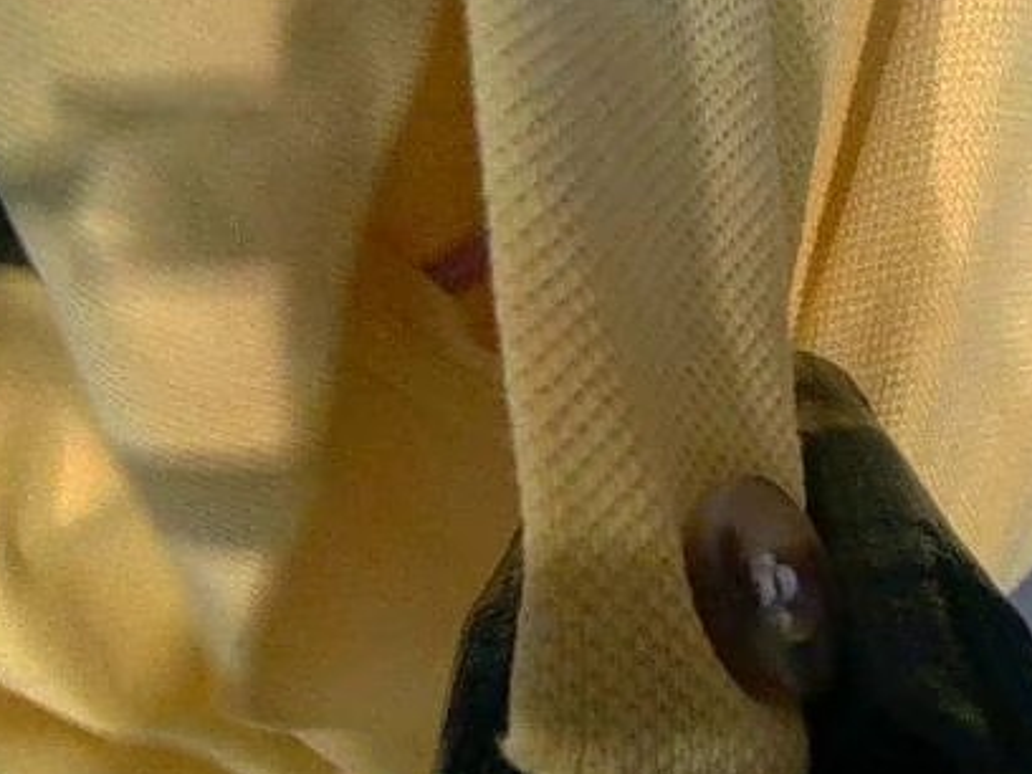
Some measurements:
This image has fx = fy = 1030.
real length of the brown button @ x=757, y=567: 0.5 inches
